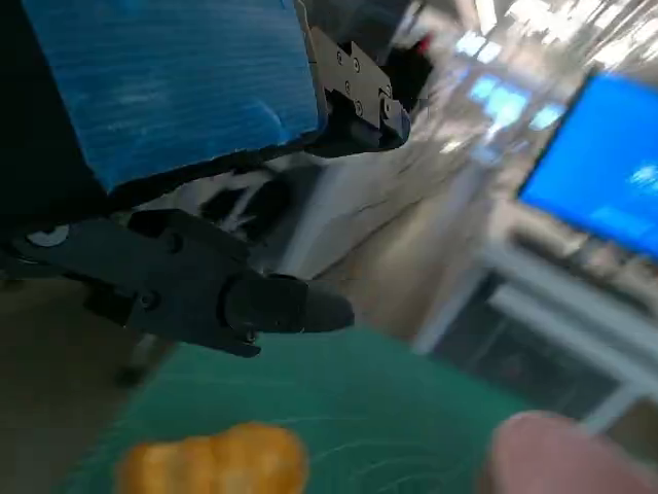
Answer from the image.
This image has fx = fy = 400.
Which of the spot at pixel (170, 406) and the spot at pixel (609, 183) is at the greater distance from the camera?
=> Of the pair the spot at pixel (170, 406) and the spot at pixel (609, 183), the one farther out is the spot at pixel (609, 183).
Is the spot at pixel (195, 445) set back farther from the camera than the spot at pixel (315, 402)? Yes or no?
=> No
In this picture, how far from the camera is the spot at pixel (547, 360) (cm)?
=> The spot at pixel (547, 360) appears at a camera distance of 110.4 centimeters.
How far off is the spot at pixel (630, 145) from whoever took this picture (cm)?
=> In this image, the depth of the spot at pixel (630, 145) is roughly 91.4 centimeters.
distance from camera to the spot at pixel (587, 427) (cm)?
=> The camera sees the spot at pixel (587, 427) at a depth of 108.6 centimeters.
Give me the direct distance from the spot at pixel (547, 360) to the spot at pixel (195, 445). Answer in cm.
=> The straight-line distance between the spot at pixel (547, 360) and the spot at pixel (195, 445) is 112.9 centimeters.
